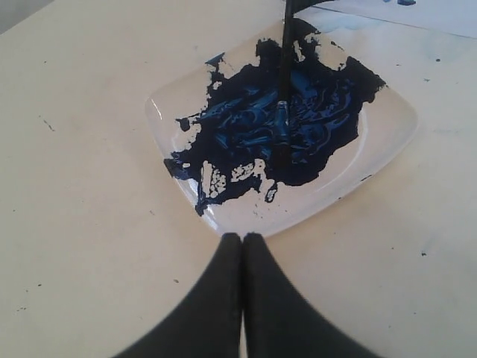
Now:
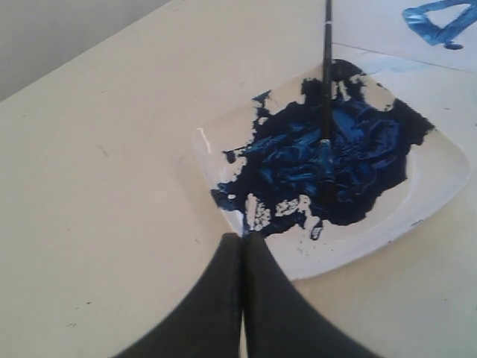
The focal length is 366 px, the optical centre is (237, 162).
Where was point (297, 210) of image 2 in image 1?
[252, 174]
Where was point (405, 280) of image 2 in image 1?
[355, 235]
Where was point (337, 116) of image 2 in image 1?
[292, 77]
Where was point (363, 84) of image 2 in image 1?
[317, 43]
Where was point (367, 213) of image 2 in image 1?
[319, 172]
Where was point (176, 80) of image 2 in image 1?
[126, 47]
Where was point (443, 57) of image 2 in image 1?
[396, 13]
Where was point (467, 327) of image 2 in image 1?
[415, 275]
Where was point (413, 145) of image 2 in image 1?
[364, 103]
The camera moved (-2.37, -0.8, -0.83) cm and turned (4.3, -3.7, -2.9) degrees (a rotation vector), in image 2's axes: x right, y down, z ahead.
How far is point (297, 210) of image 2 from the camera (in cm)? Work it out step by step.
In image 1: (252, 174)
Lens distortion: small
Without the rotation = (252, 174) rotated by (-4.3, 3.7, 2.9) degrees = (275, 203)
Parallax in x = 275 - 297 = -22 px
Pixels from centre = 275 - 237 = 38 px
Depth = (focal length * move right - pixels from centre * move ahead) / parallax = (366 * (-2.37) - 38 * (-0.83)) / (-22) = (-867.42 - (-31.54)) / (-22) = -835.88 / (-22) = 38.0 cm
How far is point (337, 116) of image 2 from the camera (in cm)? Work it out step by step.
In image 1: (292, 77)
Lens distortion: small
Without the rotation = (292, 77) rotated by (-4.3, 3.7, 2.9) degrees = (319, 108)
Parallax in x = 319 - 337 = -18 px
Pixels from centre = 319 - 237 = 82 px
Depth = (focal length * move right - pixels from centre * move ahead) / parallax = (366 * (-2.37) - 82 * (-0.83)) / (-18) = (-867.42 - (-68.06)) / (-18) = -799.36 / (-18) = 44.4 cm
